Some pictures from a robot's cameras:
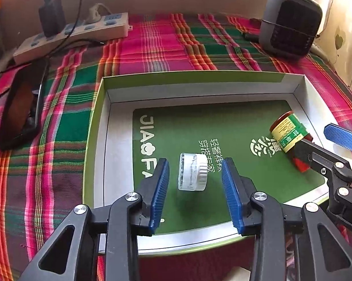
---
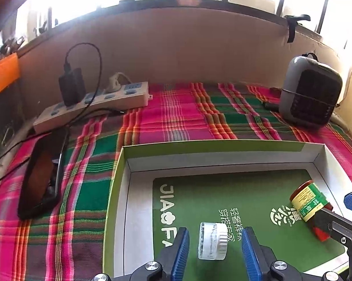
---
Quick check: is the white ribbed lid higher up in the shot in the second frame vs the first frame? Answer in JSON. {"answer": "no"}
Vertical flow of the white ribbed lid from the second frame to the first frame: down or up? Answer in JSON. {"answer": "up"}
